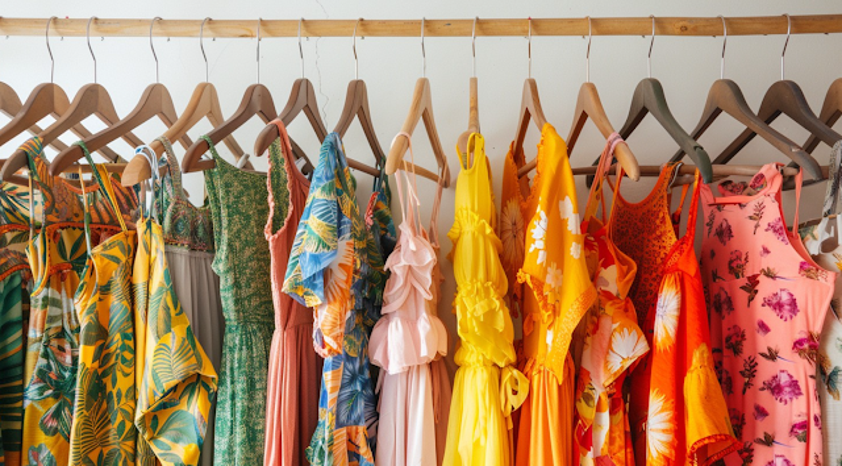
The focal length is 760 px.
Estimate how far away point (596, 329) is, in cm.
98.8
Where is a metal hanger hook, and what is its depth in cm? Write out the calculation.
Pixel: (49, 49)
Opposite edges: (50, 16), (51, 82)
Span in pixels = √((51 - 50)² + (82 - 16)²) = 66 px
Physical span ≈ 9.6 cm
Distance from the camera = focal length · physical span / span in pixels = 760 · 9.6 / 66 = 110.5 cm
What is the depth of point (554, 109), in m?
1.252
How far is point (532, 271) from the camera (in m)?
0.941
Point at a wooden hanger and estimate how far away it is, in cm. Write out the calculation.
Pixel: (747, 119)
Opposite edges: (709, 91), (820, 178)
Span in pixels = √((820 - 709)² + (178 - 91)²) = 141 px
Physical span ≈ 18.7 cm
Distance from the camera = focal length · physical span / span in pixels = 760 · 18.7 / 141 = 100.8 cm
